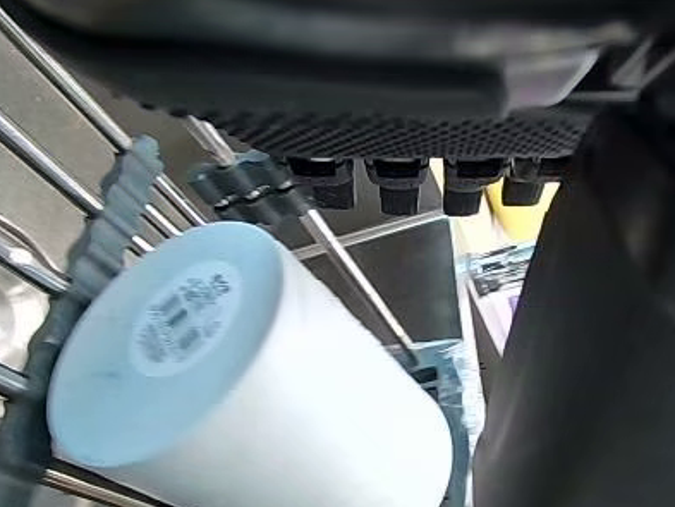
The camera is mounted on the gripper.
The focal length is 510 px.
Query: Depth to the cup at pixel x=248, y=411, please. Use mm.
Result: 116
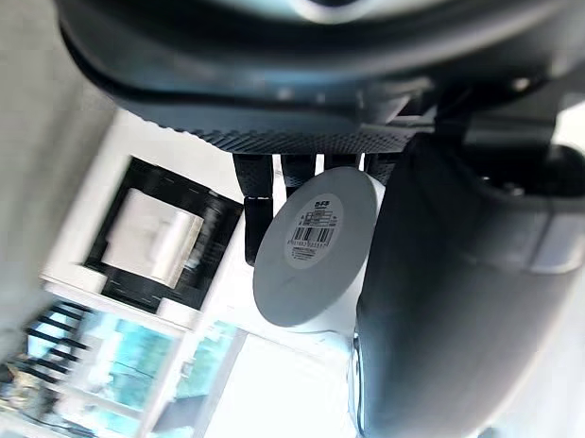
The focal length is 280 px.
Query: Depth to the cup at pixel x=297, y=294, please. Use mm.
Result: 94
